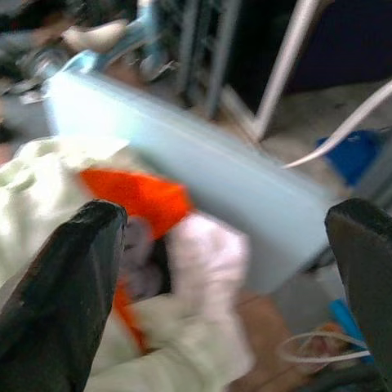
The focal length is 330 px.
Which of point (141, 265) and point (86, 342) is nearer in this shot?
point (86, 342)

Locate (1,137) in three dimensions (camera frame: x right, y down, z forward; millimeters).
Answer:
(-617, -185, 1061)

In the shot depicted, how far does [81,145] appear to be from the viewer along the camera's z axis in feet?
1.120

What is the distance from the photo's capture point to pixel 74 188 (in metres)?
0.256

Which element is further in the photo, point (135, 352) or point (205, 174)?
point (205, 174)

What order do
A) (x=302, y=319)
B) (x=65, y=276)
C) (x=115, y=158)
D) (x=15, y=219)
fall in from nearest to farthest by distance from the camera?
(x=65, y=276) < (x=15, y=219) < (x=115, y=158) < (x=302, y=319)

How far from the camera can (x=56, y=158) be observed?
0.904ft

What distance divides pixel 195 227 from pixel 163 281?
0.177 feet

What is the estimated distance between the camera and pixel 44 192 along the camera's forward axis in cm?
23.9

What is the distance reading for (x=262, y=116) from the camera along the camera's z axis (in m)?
1.170

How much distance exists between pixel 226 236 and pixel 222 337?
80 millimetres

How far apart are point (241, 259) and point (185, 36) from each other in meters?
1.055

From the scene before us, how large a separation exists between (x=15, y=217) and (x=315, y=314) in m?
0.855

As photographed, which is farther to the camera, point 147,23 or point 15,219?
point 147,23

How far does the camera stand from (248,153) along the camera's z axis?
11.78 inches

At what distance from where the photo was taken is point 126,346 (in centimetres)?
22.9

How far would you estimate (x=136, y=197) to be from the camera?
0.298 metres

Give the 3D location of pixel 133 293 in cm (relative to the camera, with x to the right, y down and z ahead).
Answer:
(-4.9, 7.7, 26.3)

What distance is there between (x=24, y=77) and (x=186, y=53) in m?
0.614

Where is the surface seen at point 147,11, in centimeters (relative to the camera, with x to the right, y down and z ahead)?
(-16.7, -63.4, 113.4)

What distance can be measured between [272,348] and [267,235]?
638 mm

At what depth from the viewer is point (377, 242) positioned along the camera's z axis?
2.88 inches

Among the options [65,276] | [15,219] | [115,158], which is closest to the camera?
[65,276]
